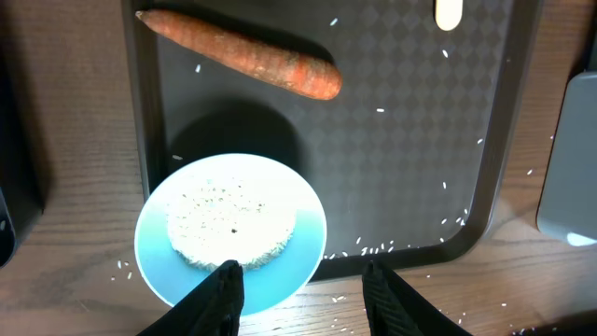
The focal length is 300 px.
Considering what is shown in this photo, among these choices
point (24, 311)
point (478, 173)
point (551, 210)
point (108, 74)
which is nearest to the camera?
point (108, 74)

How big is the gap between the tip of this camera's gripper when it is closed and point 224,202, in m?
0.131

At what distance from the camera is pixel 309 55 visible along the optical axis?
0.648ft

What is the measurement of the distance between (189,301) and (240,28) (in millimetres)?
180

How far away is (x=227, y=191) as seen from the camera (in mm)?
213

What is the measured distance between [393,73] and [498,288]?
28.8 centimetres

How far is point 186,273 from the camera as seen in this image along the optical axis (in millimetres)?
216

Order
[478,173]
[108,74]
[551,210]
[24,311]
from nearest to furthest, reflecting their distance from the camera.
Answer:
[108,74], [24,311], [478,173], [551,210]

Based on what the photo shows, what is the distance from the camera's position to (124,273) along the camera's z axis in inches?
9.09

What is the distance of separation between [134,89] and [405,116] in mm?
200

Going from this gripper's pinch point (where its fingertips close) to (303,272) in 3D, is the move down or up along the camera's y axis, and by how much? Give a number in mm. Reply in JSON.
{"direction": "down", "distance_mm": 41}

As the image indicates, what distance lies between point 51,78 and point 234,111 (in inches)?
4.39

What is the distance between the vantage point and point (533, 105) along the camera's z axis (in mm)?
283

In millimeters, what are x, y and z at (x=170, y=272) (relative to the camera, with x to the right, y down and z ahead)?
(-88, 70, 204)

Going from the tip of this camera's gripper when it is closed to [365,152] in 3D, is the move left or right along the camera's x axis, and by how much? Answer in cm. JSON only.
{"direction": "right", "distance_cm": 5.4}

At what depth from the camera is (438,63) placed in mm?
242

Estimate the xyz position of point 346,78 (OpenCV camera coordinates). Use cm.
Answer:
(3.4, -6.7, 22.7)

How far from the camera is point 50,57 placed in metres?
0.181

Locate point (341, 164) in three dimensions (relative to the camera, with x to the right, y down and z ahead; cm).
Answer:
(3.3, -0.3, 24.7)

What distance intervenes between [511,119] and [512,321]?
0.265 metres

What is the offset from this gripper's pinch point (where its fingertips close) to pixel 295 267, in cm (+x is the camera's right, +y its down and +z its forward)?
(-0.3, 4.0, 13.0)

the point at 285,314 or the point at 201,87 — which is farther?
the point at 285,314

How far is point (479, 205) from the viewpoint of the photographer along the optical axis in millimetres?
293

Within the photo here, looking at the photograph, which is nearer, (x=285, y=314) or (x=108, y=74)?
(x=108, y=74)

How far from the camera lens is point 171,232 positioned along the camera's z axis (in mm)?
209

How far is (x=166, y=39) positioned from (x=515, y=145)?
316mm

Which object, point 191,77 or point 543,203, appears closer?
point 191,77
